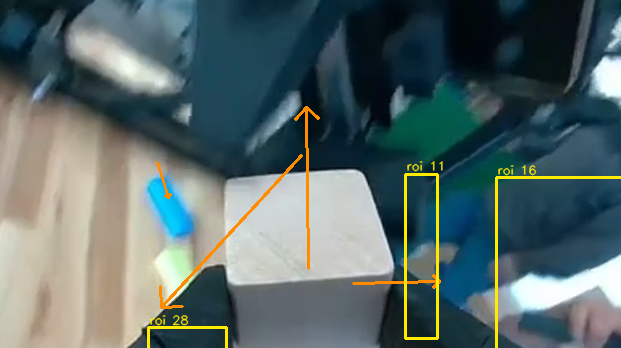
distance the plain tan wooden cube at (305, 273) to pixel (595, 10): 0.14 meters
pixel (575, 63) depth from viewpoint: 0.18 meters
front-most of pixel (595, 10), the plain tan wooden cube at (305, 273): The plain tan wooden cube at (305, 273)
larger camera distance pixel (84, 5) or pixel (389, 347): Pixel (84, 5)
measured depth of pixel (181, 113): 0.74 meters
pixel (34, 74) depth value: 0.58 meters
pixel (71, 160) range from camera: 0.56 meters
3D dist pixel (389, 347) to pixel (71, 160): 0.55 meters
